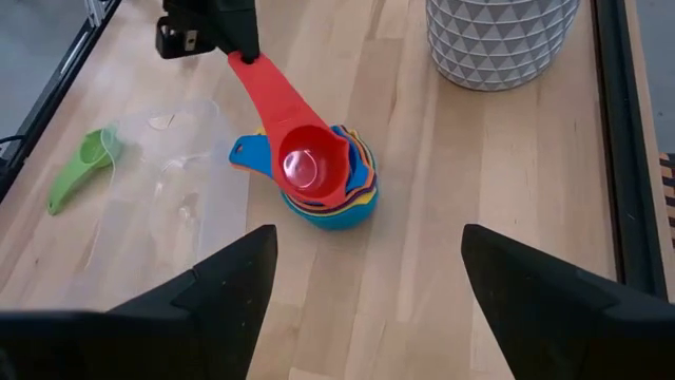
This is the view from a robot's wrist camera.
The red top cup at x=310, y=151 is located 0.19 m from the end effector's fingertips.
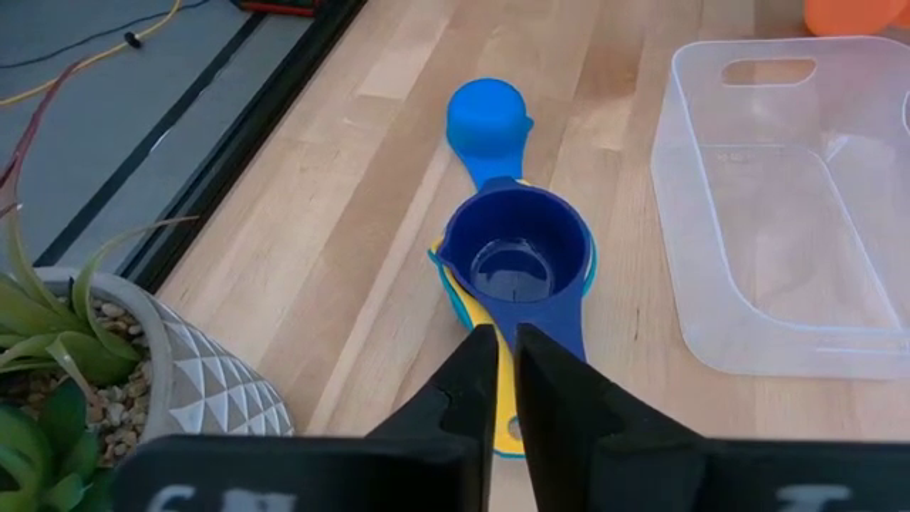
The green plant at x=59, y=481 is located 0.14 m from the end effector's fingertips.
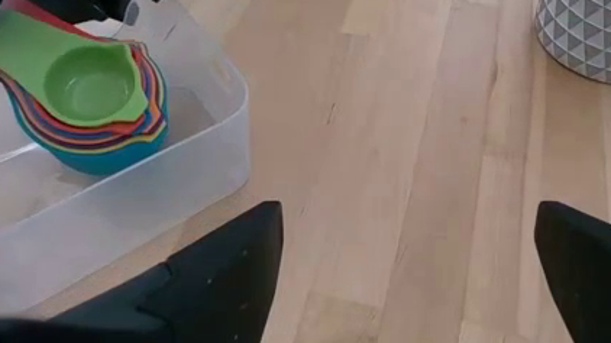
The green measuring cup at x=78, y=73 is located 0.27 m from the end effector's fingertips.
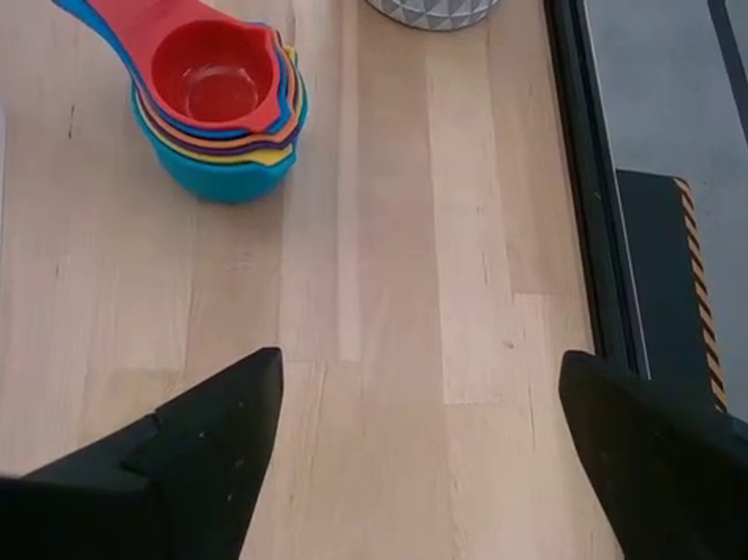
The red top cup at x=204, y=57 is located 0.22 m from the end effector's fingertips.
